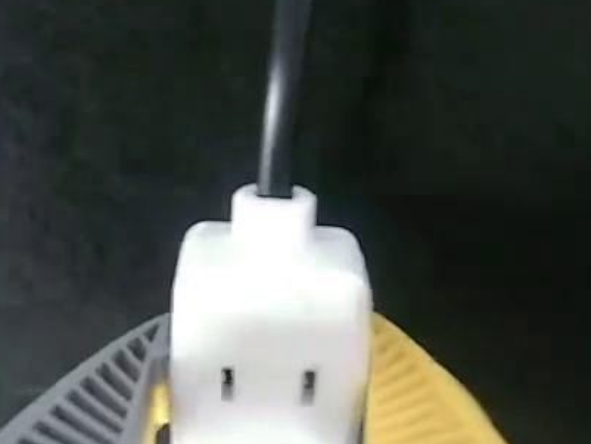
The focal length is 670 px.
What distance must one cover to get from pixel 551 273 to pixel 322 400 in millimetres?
50

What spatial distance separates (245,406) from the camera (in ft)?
0.354

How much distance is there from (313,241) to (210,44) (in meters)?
0.040

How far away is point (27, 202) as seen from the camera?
0.404ft

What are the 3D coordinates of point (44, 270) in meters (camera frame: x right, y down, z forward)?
(-0.048, 0.009, 0.126)

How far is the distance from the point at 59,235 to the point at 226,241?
0.036 m

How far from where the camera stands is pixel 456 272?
0.418ft

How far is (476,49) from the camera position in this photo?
0.390 feet

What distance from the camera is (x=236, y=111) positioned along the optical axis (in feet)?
0.396

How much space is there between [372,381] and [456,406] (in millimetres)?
14

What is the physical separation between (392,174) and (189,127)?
3.8cm

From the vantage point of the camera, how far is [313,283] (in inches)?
4.07

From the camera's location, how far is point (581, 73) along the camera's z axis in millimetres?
119

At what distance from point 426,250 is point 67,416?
0.229 feet

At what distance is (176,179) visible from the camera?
12.2cm

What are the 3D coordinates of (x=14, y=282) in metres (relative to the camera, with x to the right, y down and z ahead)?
(-0.055, 0.012, 0.126)

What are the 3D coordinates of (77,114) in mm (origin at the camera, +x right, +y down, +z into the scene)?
(-40, -20, 121)

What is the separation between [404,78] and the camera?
12.0 cm
